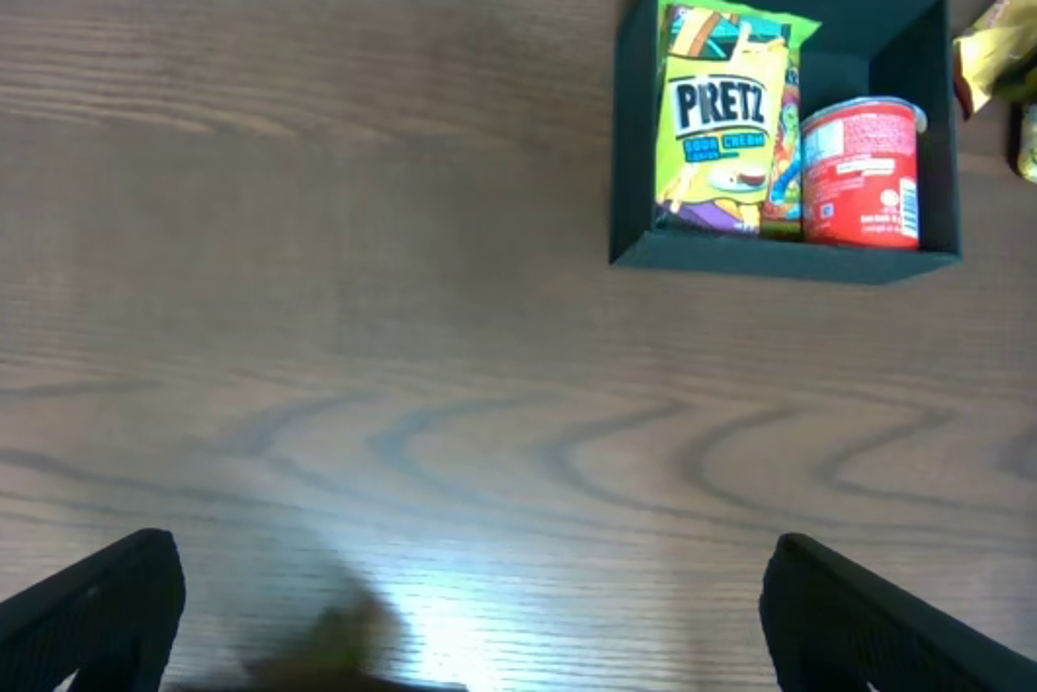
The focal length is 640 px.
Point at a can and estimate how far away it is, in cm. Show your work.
Pixel: (860, 135)
Opposite edges: (864, 98), (864, 245)
Apparent span = 245 - 98 = 147 px
Real span: about 9.6 cm
Depth = focal length * real span / apparent span = 640 * 9.6 / 147 = 41.8 cm
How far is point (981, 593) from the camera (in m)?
0.444
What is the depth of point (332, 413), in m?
0.432
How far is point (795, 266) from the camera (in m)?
0.435
